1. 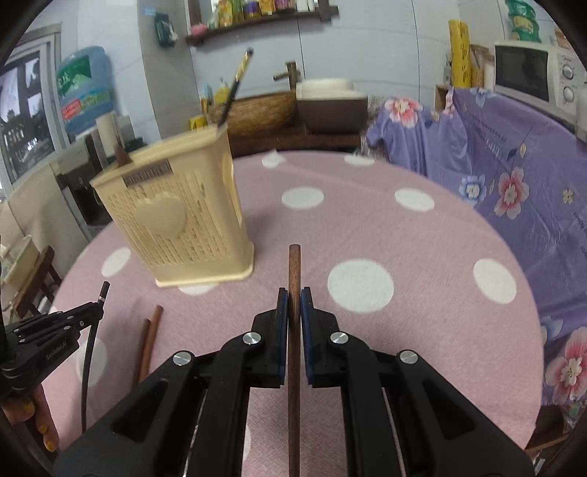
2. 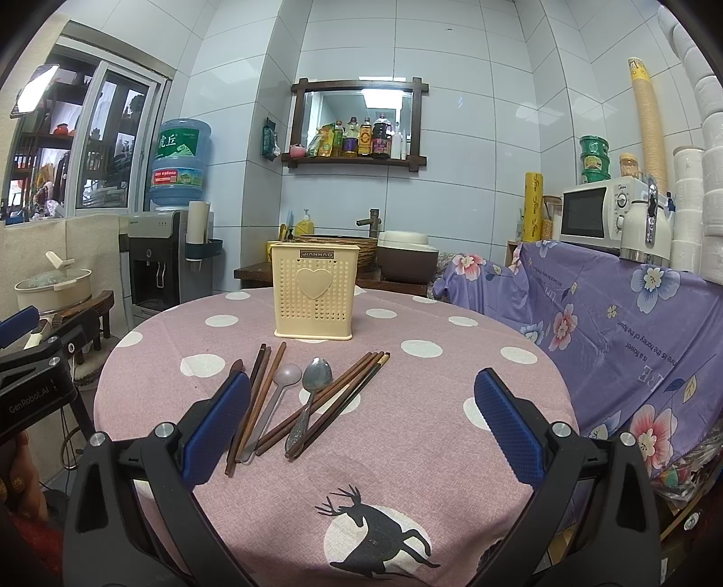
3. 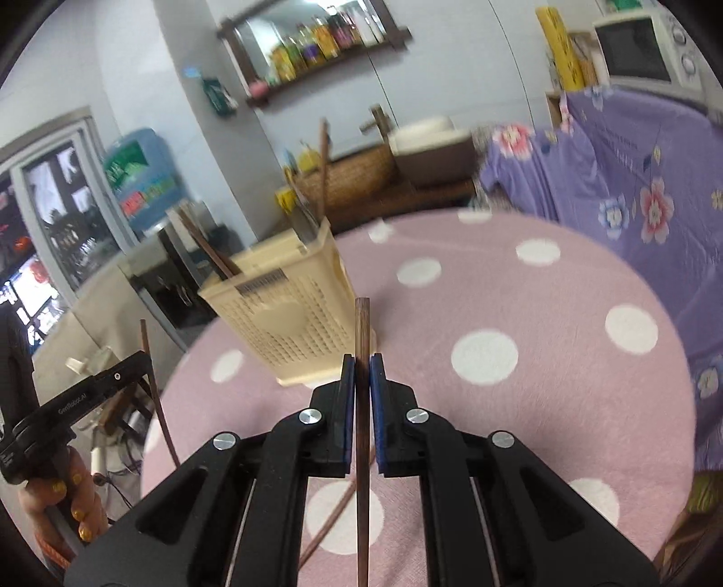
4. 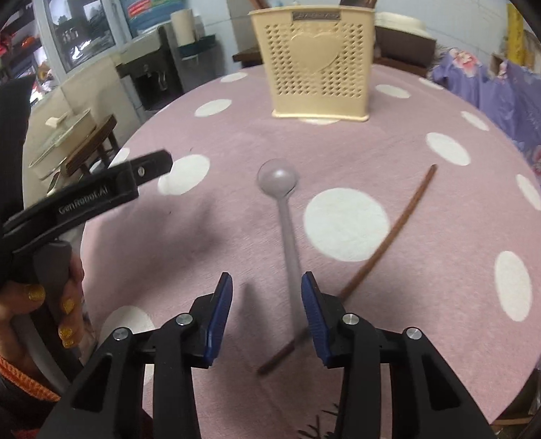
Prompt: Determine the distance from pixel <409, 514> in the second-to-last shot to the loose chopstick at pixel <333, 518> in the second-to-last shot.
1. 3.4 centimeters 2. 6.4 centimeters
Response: 2

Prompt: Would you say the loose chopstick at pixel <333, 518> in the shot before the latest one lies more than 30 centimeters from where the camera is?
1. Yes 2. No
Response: 2

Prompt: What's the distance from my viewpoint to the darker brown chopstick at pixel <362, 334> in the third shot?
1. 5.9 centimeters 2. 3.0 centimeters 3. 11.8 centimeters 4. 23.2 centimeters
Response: 3

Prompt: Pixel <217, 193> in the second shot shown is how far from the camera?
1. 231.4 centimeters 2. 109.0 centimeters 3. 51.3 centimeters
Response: 2

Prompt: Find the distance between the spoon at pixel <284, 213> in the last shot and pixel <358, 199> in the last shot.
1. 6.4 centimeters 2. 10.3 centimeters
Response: 1

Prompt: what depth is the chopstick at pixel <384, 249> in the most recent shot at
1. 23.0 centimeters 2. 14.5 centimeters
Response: 2

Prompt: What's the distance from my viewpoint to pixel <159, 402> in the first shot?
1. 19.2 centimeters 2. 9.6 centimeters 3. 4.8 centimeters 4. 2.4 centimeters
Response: 3

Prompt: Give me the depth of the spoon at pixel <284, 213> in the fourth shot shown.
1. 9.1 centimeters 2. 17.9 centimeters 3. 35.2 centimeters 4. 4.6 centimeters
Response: 2

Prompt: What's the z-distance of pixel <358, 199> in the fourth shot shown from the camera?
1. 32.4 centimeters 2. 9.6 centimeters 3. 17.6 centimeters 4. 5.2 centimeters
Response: 3

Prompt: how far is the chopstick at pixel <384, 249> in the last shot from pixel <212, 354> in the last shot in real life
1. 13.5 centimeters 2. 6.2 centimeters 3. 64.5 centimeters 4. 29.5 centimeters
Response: 1

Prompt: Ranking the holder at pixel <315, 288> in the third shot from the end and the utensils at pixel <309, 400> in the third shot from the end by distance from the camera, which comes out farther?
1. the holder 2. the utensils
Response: 1

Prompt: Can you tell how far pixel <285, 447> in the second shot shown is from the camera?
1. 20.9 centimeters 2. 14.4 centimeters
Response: 1

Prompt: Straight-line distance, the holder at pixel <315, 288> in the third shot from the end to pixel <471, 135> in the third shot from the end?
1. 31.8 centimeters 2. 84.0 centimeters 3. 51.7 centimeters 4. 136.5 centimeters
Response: 4

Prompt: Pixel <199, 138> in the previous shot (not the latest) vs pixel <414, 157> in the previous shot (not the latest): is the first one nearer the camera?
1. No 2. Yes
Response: 1

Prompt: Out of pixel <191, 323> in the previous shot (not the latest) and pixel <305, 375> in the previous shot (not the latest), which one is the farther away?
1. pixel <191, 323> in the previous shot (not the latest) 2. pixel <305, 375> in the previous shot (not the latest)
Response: 1

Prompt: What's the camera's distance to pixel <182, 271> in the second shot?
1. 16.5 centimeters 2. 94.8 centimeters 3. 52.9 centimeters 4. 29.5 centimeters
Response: 2

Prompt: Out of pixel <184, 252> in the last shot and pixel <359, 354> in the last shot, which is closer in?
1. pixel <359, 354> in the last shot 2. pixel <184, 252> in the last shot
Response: 1

